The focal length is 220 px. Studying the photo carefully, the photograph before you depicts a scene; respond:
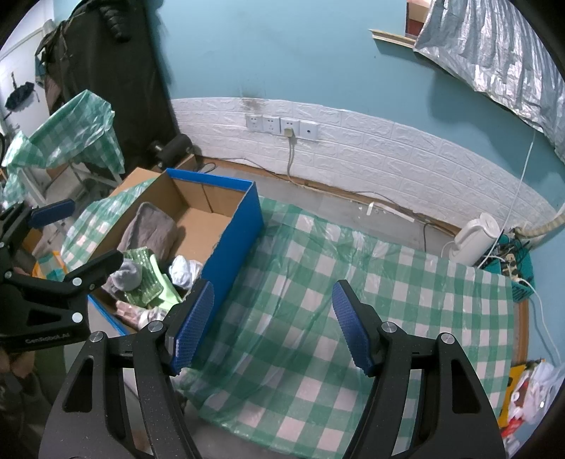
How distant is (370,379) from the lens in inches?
9.92

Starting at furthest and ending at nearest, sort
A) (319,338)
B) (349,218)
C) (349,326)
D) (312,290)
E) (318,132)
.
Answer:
(349,218) > (318,132) > (312,290) > (319,338) > (349,326)

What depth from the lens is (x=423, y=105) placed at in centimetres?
50.9

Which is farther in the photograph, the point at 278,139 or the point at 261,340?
the point at 278,139

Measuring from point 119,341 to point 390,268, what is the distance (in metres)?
0.403

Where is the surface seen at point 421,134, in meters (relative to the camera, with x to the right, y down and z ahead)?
(0.526, -0.334, 0.590)

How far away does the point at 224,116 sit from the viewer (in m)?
0.931

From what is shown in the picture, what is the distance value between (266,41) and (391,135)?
1.879 feet

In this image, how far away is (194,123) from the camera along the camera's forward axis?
103.9cm

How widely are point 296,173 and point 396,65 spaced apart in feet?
2.198

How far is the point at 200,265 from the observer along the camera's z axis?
33.8 centimetres

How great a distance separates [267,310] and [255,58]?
2.776ft

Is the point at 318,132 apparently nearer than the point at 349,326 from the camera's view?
No

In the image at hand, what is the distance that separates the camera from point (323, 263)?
1.221ft

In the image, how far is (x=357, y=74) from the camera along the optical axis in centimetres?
55.1

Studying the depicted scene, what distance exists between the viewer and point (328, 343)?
29.5 centimetres

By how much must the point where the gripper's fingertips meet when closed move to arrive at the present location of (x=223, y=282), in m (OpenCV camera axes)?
(-0.077, 0.046, 0.194)

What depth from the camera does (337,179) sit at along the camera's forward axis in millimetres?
936

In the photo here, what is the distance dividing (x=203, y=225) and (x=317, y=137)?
0.614 metres

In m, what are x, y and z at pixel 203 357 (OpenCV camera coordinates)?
(-0.105, 0.194, 0.276)

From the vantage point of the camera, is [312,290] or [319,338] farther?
[312,290]

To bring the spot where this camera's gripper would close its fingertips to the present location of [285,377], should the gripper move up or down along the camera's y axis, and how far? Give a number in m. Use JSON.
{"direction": "down", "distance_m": 0.179}

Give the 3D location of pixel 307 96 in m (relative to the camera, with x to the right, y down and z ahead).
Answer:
(0.126, -0.492, 0.703)

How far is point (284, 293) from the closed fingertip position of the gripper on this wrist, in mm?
221

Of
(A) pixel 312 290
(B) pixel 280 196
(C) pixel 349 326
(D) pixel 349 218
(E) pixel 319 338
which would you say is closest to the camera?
(C) pixel 349 326

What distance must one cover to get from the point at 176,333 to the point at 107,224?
598mm

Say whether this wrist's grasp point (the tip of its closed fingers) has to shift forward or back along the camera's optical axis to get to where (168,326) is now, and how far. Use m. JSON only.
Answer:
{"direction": "back", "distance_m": 0.055}
